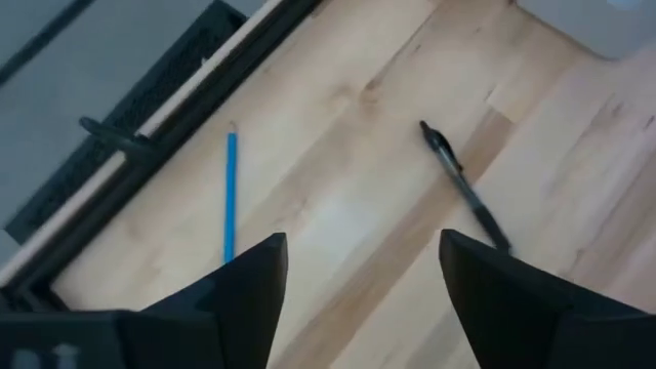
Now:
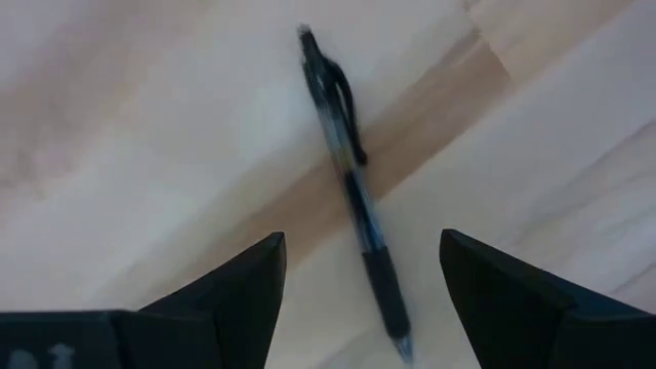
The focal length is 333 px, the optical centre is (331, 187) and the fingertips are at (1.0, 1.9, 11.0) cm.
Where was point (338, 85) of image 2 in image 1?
[441, 140]
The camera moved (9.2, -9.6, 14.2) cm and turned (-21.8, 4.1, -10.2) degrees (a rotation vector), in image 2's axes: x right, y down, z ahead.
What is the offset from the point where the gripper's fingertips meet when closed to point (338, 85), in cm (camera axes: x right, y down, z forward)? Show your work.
Same point in image 1: (441, 140)
Lens distortion: small
Corrected for the turn = (441, 140) rotated by (21.8, -4.1, 10.2) degrees = (446, 22)
Disparity in x = 446 - 338 = 108 px
Pixels from centre = 446 - 331 = 115 px
Depth = (focal length * move right - pixels from centre * move ahead) / disparity = (333 * 9.2 - 115 * 14.2) / 108 = (3063.6 - 1633) / 108 = 1430.6 / 108 = 13.2 cm
Right of the camera = (x - centre x) * depth / focal length = (338 - 331) * 13.2 / 333 = 0.3 cm
Down from the camera = (y - centre y) * depth / focal length = (85 - 187) * 13.2 / 333 = -4.0 cm
Offset = (right, down, depth) - fingertips = (0.3, -4.0, 13.2) - (1.0, 1.9, 11.0) = (-0.7, -5.9, 2.2) cm
Between the fingers? no
